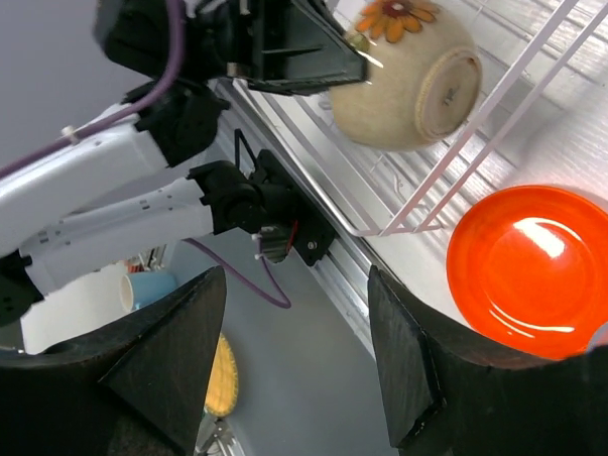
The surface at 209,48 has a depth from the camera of thirteen inches.
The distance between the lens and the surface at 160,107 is fourteen inches.
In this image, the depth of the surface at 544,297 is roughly thirteen inches.
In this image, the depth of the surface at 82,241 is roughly sixteen inches.
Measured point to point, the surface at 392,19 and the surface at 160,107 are eight inches apart.
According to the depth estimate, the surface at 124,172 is fifteen inches from the camera.
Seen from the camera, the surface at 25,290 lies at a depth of fifteen inches.
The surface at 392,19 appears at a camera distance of ten inches.
